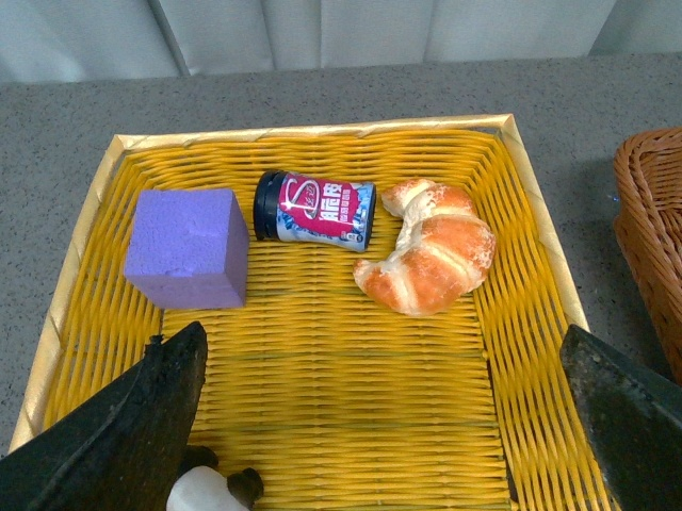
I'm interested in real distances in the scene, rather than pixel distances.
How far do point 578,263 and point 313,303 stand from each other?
198 mm

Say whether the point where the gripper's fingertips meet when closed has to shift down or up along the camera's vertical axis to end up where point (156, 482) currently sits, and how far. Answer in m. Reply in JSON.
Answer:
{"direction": "down", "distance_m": 0.023}

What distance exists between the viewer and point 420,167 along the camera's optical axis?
0.312 metres

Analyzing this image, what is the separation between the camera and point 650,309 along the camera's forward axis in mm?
284

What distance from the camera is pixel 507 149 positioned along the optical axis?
0.286 metres

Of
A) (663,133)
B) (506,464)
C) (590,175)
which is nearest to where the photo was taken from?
(506,464)

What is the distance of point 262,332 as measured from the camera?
0.285m

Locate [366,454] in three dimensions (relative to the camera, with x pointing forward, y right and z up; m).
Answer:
(0.252, 0.015, -0.114)

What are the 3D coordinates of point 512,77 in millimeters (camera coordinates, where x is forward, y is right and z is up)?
(399, 162, 175)

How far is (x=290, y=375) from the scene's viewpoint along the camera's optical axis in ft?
0.893

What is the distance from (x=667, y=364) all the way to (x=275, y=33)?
39.4 cm

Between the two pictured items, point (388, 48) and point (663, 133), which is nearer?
point (663, 133)

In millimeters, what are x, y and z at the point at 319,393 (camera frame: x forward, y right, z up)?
(267, -13, -83)

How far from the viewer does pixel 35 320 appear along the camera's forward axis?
0.295 metres

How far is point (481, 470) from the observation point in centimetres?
24.8

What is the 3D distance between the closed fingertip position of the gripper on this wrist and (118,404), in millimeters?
57

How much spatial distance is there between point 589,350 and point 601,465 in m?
0.023

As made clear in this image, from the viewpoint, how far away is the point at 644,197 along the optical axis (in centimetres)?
26.0

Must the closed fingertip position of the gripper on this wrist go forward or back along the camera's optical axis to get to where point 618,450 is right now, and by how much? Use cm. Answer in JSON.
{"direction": "back", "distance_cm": 2.0}

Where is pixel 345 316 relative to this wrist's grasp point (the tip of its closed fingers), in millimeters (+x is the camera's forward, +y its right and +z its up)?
(188, -7, -19)

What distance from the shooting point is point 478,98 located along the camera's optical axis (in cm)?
38.7

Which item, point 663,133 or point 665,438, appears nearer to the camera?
point 665,438

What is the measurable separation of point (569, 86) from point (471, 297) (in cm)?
24.8

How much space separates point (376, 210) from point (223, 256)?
12.8 centimetres

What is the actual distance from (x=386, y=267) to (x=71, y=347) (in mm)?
183

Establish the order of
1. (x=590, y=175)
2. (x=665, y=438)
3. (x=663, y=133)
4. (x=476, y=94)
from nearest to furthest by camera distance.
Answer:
(x=665, y=438) < (x=663, y=133) < (x=590, y=175) < (x=476, y=94)

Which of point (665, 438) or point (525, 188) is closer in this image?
point (665, 438)
